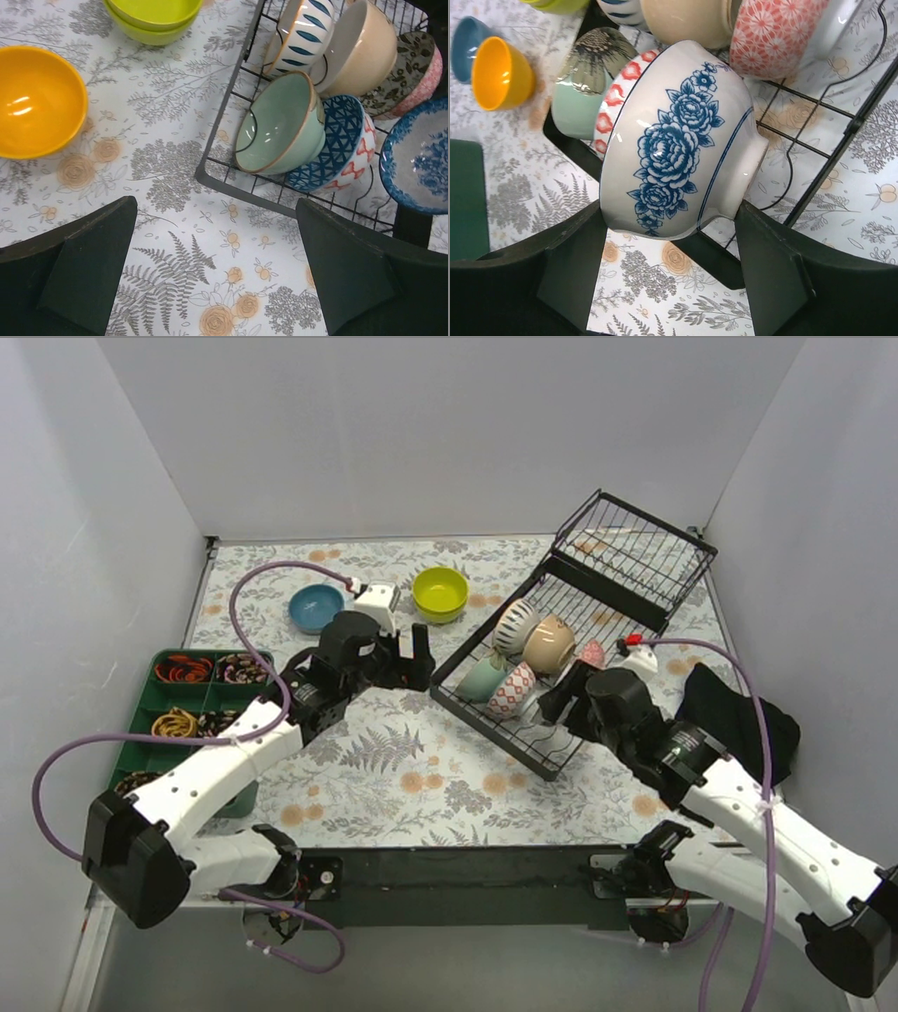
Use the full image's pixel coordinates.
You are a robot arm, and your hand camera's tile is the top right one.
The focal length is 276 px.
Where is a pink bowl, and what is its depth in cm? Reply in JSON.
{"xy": [773, 34], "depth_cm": 16.9}
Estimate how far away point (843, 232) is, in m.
0.24
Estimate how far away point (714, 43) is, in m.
0.23
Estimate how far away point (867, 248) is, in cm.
23.2
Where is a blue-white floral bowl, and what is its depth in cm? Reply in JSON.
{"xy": [674, 140], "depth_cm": 11.1}
